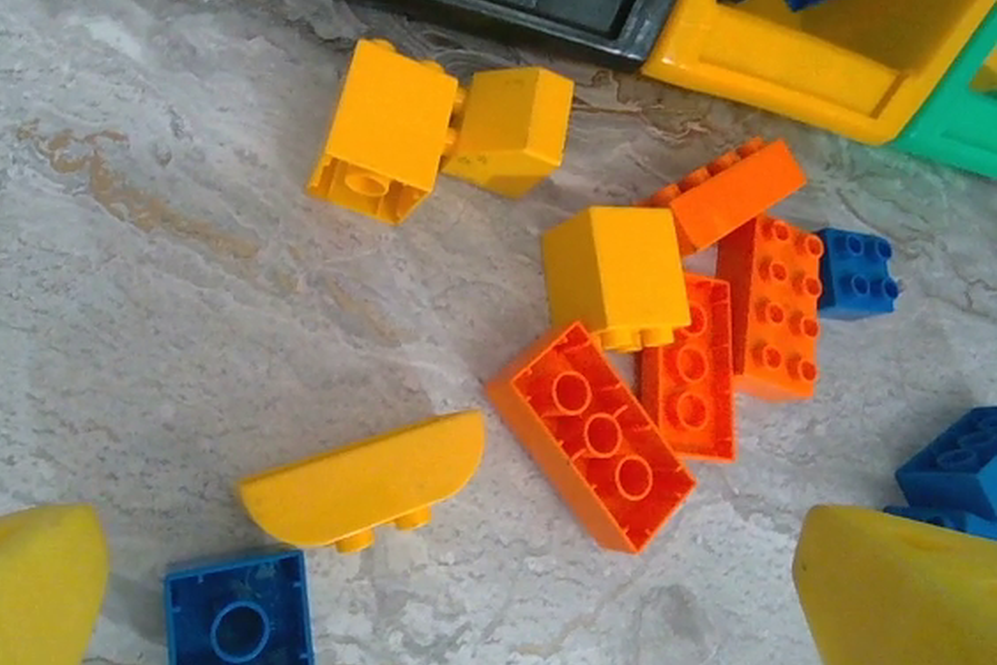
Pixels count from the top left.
**How far off is the yellow lego at column 327, row 499 from the hand's fingertips? No need to be exact. Tell me briefly.**
78 mm, roughly.

**How far apart sideways are the gripper tips and the yellow bin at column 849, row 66, and in what direction? No need to be exact. Tell me briefly.**
149 mm right, approximately.

**How far is the fingertip position from the blue lego at column 237, row 614? No need to be exact. Tell me briefly.**
Roughly 99 mm.

**To line the tool tip up with the yellow bin, do you move up or down in the image? Answer in a sentence.**
Head up to aim at the yellow bin.

**What's the approach distance from the fingertips to the yellow bin? No need to be exact. Tell me briefly.**
Approx. 199 mm.

